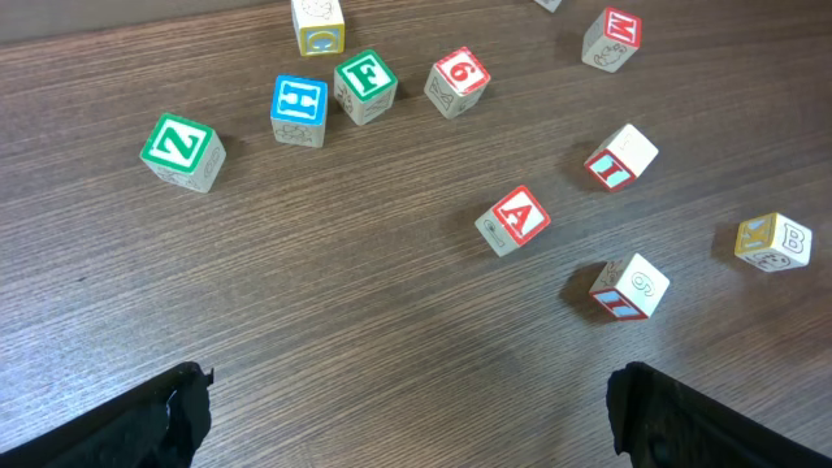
Forward gap along the approach axis between gripper tips and the yellow-faced cube at (316, 24)?
1. 15.5 centimetres 2. 22.4 centimetres
2
How far would the fingers have to move in a straight line to touch the red-faced cube at (458, 78)?
1. 14.9 centimetres 2. 33.7 centimetres 3. 22.4 centimetres
3
Wrist camera view: which way, up or down, to aim the gripper at the yellow-faced cube at (316, 24)?
1. up 2. down
1
Tell me the sideways offset of the yellow-faced cube at (316, 24) relative to the end effector.
1. 6.3 centimetres to the right 2. 6.3 centimetres to the left
2
